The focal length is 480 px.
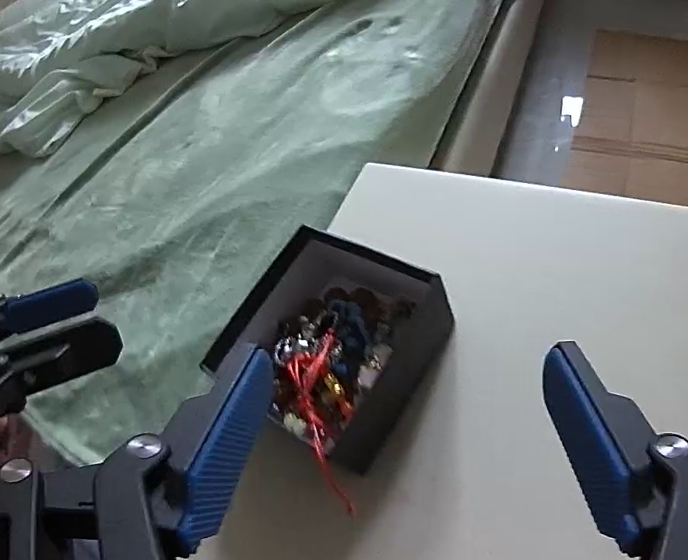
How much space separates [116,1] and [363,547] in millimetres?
1161

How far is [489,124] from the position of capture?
2.469 feet

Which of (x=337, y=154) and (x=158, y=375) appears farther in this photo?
(x=337, y=154)

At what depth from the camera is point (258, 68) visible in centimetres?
59.6

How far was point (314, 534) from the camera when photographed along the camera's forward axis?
258mm

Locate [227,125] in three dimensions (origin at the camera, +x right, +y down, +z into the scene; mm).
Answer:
(-140, -177, 533)

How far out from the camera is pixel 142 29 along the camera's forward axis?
0.722 metres

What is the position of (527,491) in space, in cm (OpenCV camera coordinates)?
(9.5, 11.8, 23.1)

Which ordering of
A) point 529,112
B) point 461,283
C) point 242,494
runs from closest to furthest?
point 242,494
point 461,283
point 529,112

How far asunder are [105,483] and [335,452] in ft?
0.553

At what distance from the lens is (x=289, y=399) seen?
0.292 m

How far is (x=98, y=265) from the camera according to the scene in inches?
18.55

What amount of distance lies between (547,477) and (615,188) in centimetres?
76.2

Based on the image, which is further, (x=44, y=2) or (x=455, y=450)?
(x=44, y=2)

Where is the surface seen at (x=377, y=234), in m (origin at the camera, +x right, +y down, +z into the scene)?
(0.025, -0.034, 0.365)

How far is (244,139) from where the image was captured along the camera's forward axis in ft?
1.656

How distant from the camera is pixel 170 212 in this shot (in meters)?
0.474

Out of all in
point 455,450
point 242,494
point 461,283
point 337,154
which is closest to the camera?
point 455,450

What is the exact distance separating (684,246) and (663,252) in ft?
0.055

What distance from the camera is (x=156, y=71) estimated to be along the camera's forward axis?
0.752 m

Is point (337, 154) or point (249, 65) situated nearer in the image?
point (337, 154)

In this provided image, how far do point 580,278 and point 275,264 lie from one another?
197 millimetres

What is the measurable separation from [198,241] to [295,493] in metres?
0.252
